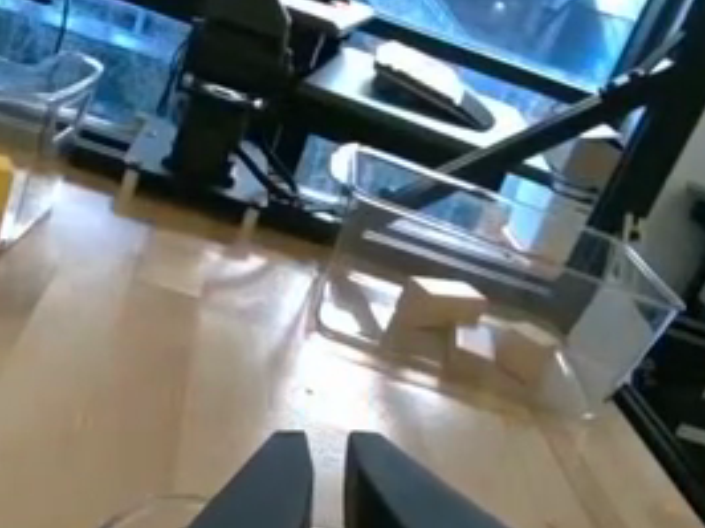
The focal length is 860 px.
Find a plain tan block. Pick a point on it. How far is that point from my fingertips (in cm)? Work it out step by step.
Where the fingertips would meet: at (328, 471), depth ~ 11.0 cm
Plain tan block: at (438, 301), depth ~ 61.9 cm
Ahead = object depth - fingertip depth = 61.9 - 11.0 = 50.9 cm
Right of the fingertips ~ 12.7 cm
Down from the fingertips ~ -3.4 cm
Total distance = sqrt(ahead**2 + right**2 + down**2) = sqrt(50.9**2 + 12.7**2 + (-3.4)**2) = 52.6 cm
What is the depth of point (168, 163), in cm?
74.4
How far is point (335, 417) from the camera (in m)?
0.502
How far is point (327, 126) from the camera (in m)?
1.151
